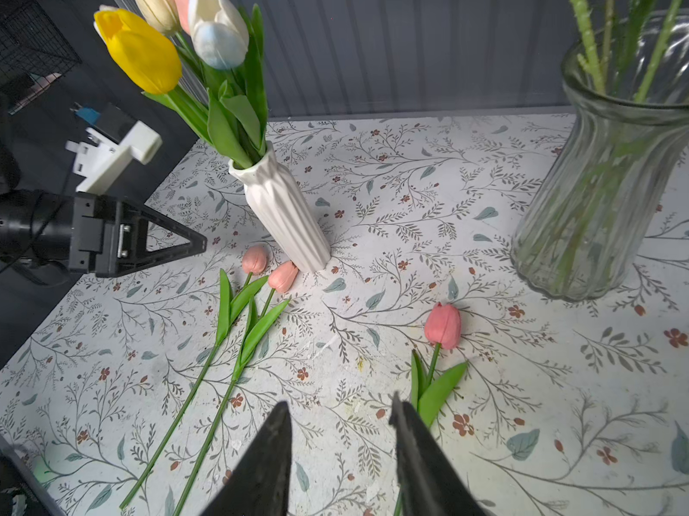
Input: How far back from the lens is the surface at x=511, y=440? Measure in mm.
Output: 261mm.
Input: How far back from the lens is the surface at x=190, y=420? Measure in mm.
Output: 367mm.
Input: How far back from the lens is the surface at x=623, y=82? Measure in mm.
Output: 195mm.
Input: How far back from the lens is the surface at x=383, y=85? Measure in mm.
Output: 556mm.
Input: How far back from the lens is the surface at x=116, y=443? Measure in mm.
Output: 380mm.
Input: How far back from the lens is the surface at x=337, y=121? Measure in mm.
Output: 623mm.
